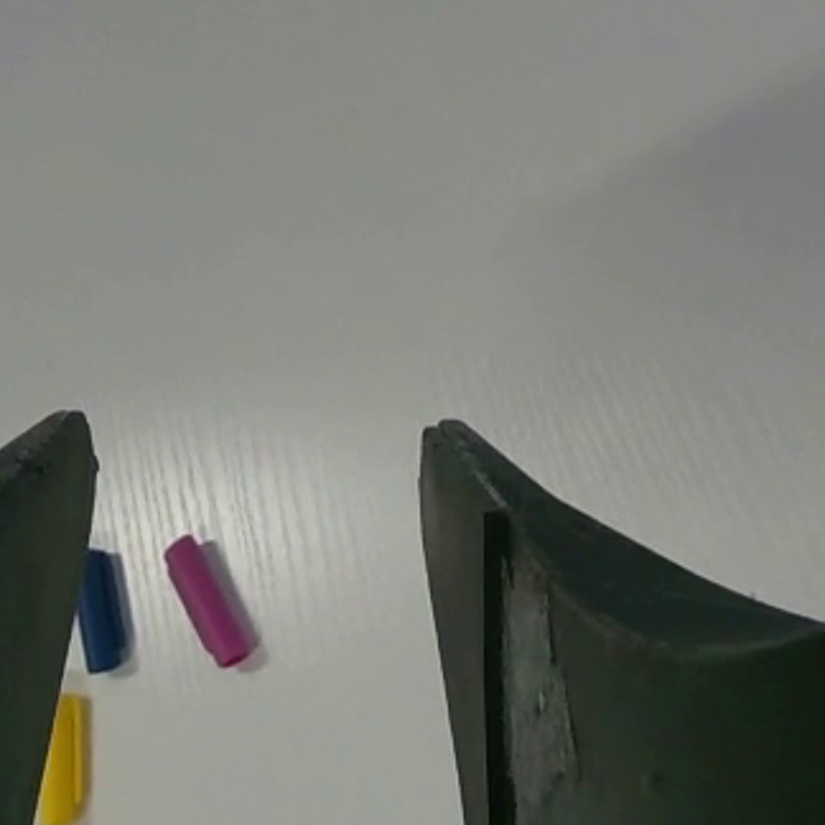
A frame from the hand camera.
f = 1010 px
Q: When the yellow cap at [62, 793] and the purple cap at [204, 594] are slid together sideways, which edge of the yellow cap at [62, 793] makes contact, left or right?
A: Right
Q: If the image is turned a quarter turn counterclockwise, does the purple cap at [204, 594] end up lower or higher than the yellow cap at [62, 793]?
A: Higher
